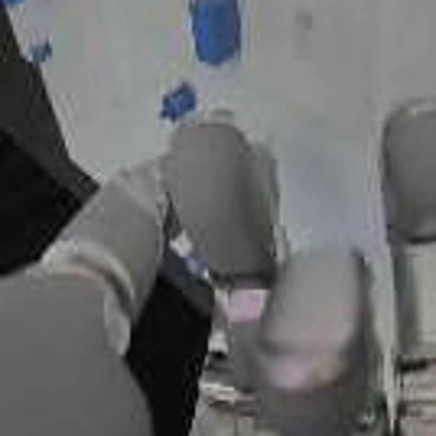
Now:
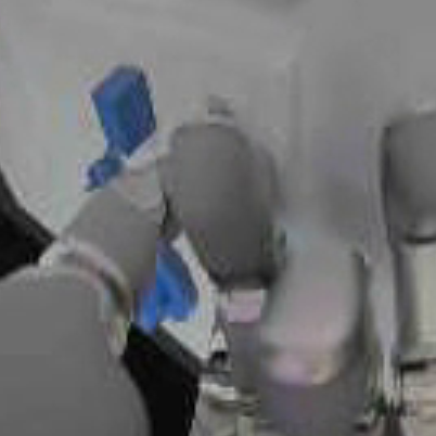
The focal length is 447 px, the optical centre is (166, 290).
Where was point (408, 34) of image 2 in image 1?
out of view
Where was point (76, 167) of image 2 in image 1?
[145, 105]
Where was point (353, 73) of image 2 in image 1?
out of view
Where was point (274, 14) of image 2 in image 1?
out of view
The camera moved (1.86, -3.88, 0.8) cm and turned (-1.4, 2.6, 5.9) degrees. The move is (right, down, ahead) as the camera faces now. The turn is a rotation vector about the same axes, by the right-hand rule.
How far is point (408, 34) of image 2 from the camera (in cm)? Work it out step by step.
Same point in image 1: out of view, so can't triangulate
Depth ≈ 9.2 cm
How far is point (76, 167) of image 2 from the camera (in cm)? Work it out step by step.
Same point in image 1: (145, 105)
Lens distortion: too large to triangulate
Depth ≈ 26.3 cm
